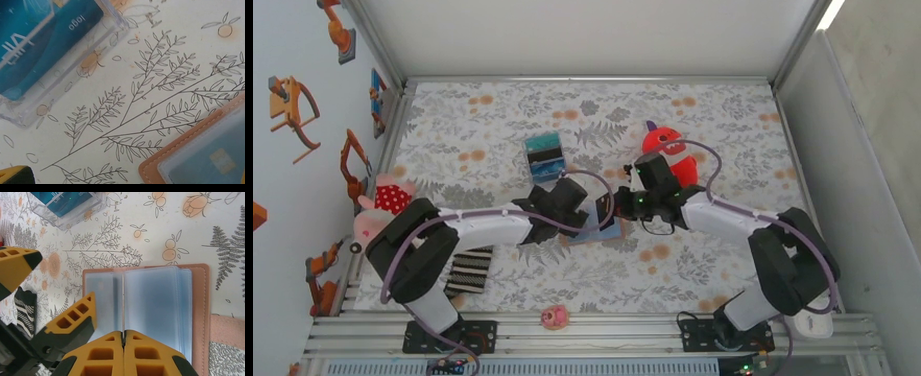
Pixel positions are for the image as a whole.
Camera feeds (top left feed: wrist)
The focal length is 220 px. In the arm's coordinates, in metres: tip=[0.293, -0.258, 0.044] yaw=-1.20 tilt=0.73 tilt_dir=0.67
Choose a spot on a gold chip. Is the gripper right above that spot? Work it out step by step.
Gold chip: pixel (222, 161)
Where the gripper would land: (152, 168)
Offset right in the image ≈ 0.037 m
Offset up in the image ≈ 0.005 m
Image right, in the arm's axes = (cos(yaw), sin(yaw)) = (cos(-1.20), sin(-1.20)) = (0.362, -0.932)
Image up, in the arm's axes = (-sin(yaw), cos(yaw)) = (0.932, 0.362)
Move = offset right · image right + offset up · image up = 0.037 · (0.362, -0.932) + 0.005 · (0.932, 0.362) = (0.018, -0.033) m
Goal = tip + move = (0.293, -0.258) + (0.018, -0.033) = (0.311, -0.291) m
Distance to move = √(0.018² + (-0.033)²) = 0.038 m
Lined up (within 0.02 m)? 0.038 ≥ 0.02, so no
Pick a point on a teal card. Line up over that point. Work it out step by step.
Teal card: pixel (14, 34)
Where the gripper would land: (152, 168)
Offset right in the image ≈ -0.075 m
Offset up in the image ≈ 0.078 m
Image right, in the arm's axes = (cos(yaw), sin(yaw)) = (cos(-1.20), sin(-1.20)) = (0.362, -0.932)
Image up, in the arm's axes = (-sin(yaw), cos(yaw)) = (0.932, 0.362)
Move = offset right · image right + offset up · image up = -0.075 · (0.362, -0.932) + 0.078 · (0.932, 0.362) = (0.046, 0.098) m
Goal = tip + move = (0.293, -0.258) + (0.046, 0.098) = (0.339, -0.160) m
Distance to move = √(0.046² + 0.098²) = 0.108 m
Lined up before moving (within 0.02 m)? 0.108 ≥ 0.02, so no
